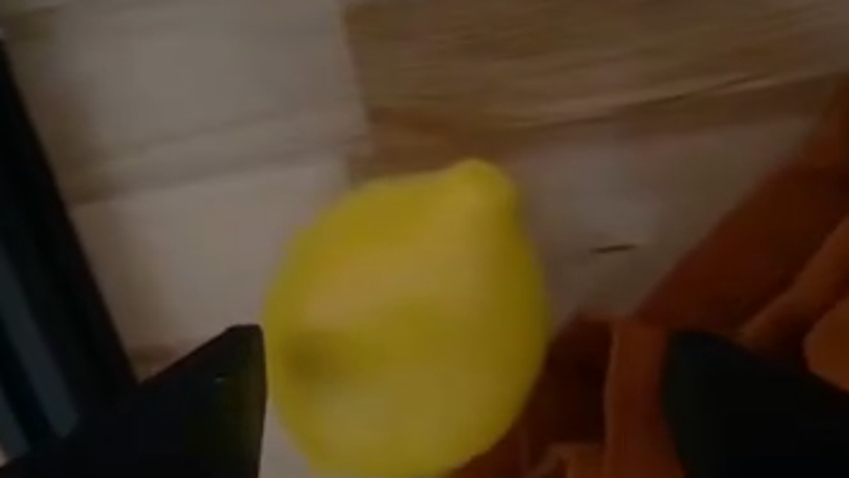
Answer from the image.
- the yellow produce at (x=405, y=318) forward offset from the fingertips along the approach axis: 0.8 cm
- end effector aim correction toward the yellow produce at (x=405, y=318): 0.9 cm left, 0.4 cm up
